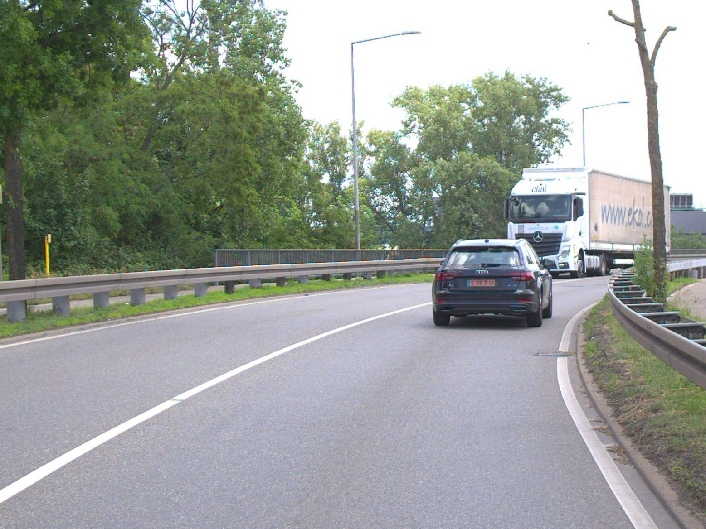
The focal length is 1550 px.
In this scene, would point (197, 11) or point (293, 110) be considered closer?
point (197, 11)

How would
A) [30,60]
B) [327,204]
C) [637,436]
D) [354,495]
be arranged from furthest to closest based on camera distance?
[327,204], [30,60], [637,436], [354,495]

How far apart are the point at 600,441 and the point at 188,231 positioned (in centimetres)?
3255

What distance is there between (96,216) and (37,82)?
12.0 metres

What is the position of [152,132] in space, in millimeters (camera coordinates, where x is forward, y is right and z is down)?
(43805, -5655, -3687)

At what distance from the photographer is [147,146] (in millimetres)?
43312

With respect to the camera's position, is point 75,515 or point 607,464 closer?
point 75,515

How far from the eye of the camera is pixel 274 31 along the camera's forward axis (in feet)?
158

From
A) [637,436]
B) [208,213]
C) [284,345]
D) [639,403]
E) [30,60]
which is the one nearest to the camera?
[637,436]

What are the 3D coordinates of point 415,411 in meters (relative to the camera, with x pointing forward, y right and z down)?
(13.79, 0.56, 1.30)

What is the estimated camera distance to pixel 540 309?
24098 mm

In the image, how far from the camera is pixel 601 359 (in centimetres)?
1834

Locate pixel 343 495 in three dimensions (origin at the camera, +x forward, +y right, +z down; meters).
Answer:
(9.31, -0.06, 1.38)

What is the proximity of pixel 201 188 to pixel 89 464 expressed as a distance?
3355 cm

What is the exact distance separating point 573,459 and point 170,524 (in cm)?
355

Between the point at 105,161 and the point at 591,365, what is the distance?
72.5 feet

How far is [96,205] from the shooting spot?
37.1 meters

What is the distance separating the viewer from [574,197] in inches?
2295

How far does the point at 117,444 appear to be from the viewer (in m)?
11.4

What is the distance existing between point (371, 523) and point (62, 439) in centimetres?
394

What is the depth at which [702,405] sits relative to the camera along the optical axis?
488 inches

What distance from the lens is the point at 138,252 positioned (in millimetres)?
39409

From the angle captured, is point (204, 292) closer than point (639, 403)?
No
